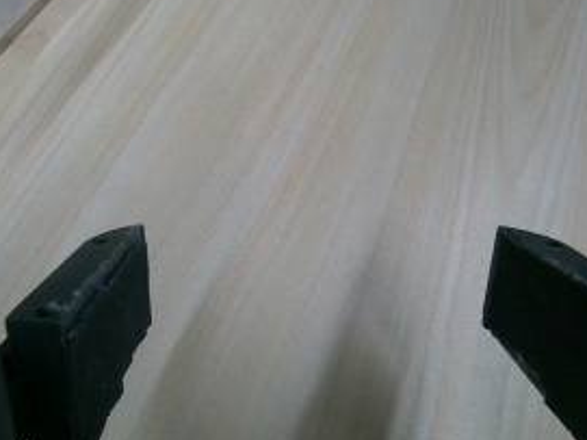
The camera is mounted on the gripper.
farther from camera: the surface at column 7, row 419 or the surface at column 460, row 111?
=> The surface at column 460, row 111 is further.
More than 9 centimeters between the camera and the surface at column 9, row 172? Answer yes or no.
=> Yes
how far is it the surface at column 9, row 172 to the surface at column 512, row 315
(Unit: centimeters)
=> approx 13.8 centimeters
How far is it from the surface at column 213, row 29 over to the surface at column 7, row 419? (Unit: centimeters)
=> roughly 15.4 centimeters
